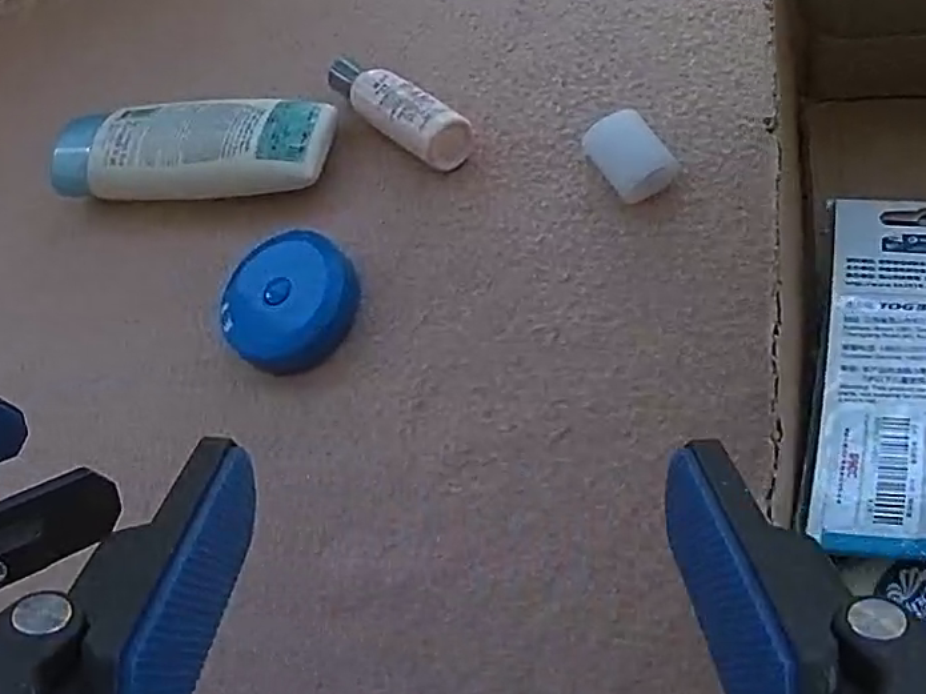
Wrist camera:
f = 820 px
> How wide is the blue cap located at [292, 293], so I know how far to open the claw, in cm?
4.9cm
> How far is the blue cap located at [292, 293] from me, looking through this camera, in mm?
270mm
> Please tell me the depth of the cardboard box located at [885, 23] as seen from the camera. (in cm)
21.1cm
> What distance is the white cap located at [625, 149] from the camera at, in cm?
25.3cm
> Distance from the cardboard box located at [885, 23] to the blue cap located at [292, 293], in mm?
206mm
